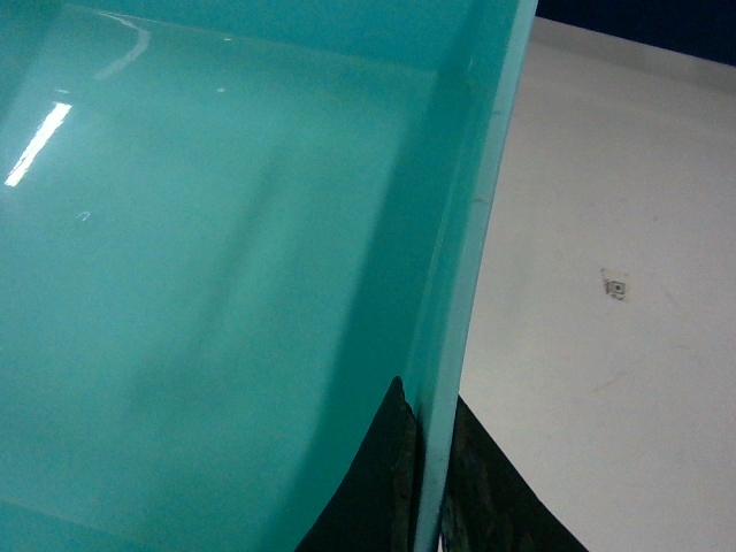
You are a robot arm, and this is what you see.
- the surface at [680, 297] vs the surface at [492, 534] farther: surface at [680, 297]
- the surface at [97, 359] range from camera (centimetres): 17.6
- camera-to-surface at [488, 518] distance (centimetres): 6.4
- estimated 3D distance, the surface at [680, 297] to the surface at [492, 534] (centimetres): 28.1
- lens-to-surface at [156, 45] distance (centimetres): 21.5
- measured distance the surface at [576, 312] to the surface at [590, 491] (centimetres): 9.9
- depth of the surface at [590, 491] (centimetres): 23.5
